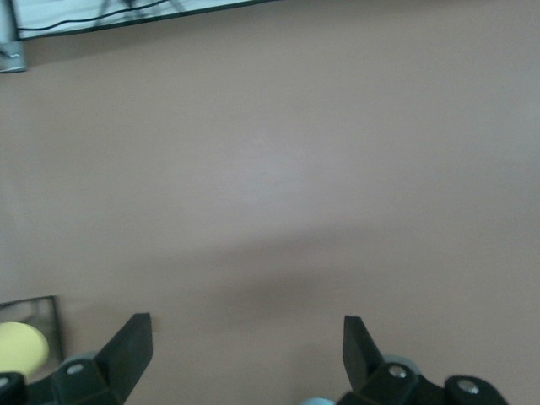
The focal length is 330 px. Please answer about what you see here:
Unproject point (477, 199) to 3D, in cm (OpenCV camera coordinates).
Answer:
(31.5, -0.7, 49.7)

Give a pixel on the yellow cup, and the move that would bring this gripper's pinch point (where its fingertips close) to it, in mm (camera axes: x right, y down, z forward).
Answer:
[19,348], offset (-302, 119, 237)

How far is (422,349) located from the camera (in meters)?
0.50

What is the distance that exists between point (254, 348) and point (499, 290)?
1.270 ft

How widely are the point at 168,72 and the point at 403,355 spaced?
0.56 m

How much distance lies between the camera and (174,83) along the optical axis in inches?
19.52

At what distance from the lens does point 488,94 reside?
0.50m

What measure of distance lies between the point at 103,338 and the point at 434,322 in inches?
20.02

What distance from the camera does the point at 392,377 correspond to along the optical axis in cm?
10.1

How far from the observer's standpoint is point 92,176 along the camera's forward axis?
1.624 feet

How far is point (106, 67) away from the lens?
0.49 m

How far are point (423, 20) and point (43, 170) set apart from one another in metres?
0.63

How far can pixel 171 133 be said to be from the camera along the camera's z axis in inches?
19.52

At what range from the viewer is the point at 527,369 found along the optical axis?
0.50 m

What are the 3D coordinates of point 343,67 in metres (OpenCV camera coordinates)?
(0.110, -0.208, 0.497)
